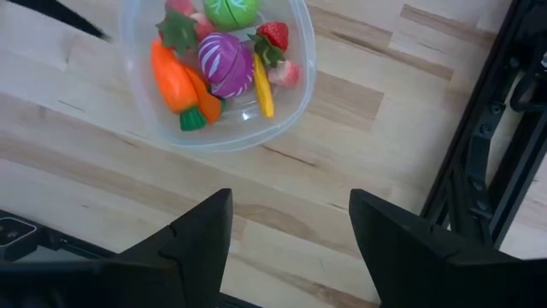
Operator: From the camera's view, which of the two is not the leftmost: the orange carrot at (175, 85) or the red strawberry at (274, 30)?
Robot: the red strawberry
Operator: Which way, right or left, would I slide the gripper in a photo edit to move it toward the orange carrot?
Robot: left
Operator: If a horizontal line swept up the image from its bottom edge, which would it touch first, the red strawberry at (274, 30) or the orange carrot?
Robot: the orange carrot
